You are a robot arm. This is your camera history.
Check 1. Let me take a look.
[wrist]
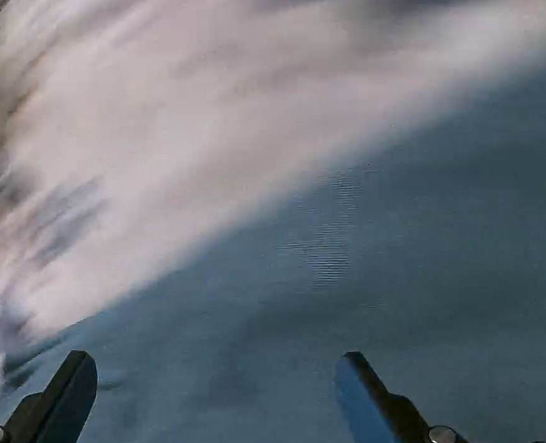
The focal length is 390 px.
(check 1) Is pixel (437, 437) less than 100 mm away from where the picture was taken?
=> yep
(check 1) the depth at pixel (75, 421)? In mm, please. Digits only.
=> 80
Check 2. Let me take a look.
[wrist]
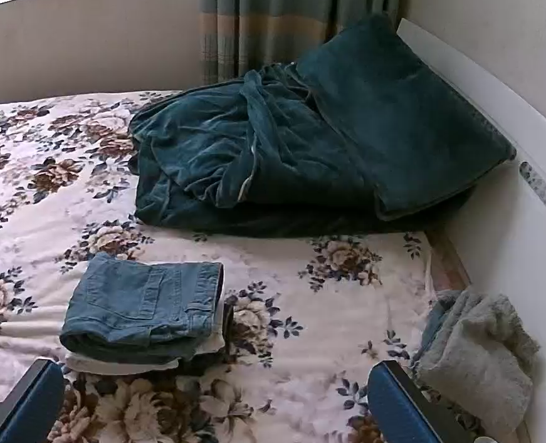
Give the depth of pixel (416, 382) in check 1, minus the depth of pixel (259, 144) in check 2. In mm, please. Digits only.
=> -817
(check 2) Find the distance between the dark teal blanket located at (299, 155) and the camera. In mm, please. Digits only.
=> 961
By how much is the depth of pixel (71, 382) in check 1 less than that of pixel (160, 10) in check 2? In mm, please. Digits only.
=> 1392
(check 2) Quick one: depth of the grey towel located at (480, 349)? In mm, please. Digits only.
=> 662
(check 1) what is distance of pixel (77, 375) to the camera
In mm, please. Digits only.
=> 86
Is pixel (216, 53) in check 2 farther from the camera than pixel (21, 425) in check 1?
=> yep
